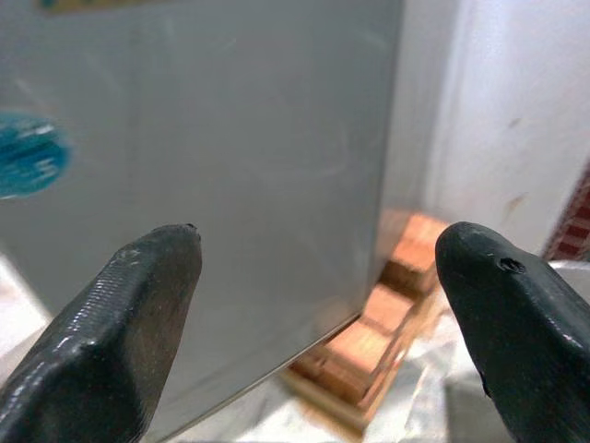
estimated 3D distance, point x=446, y=103 to point x=144, y=296 - 905 mm
estimated 3D distance, point x=149, y=370 to the bricks at pixel x=382, y=331 - 713 mm
estimated 3D distance, point x=397, y=253 to point x=428, y=358 - 255 mm
estimated 3D distance, point x=82, y=305 to point x=535, y=282 - 79 mm
depth to point x=428, y=358 - 875 mm
distant one of point x=535, y=282, the bricks at pixel x=382, y=331 - the bricks at pixel x=382, y=331
point x=446, y=103 z distance from camera - 849 mm
